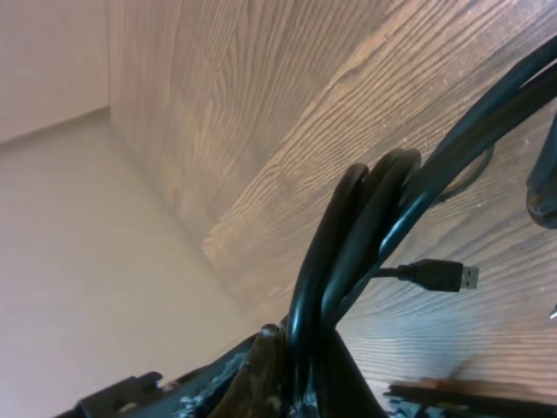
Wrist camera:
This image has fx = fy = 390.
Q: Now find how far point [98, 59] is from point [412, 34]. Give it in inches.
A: Around 26.6 inches, point to point.
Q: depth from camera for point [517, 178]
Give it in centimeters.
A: Around 26.4 centimeters.
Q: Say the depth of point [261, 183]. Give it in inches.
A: About 21.9 inches.
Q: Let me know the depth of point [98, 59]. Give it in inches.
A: Approximately 30.1 inches.
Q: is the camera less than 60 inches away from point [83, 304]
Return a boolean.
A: True
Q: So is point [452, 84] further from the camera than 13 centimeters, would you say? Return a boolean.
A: True
